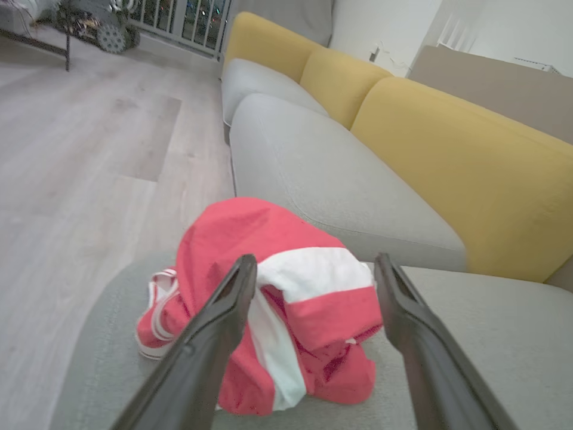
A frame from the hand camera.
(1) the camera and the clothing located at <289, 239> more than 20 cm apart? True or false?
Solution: True.
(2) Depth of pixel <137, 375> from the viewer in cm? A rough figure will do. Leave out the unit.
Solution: 26
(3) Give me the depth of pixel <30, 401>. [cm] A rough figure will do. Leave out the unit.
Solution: 51
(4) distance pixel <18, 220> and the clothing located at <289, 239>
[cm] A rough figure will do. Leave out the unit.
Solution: 91
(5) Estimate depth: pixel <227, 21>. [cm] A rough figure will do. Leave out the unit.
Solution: 317
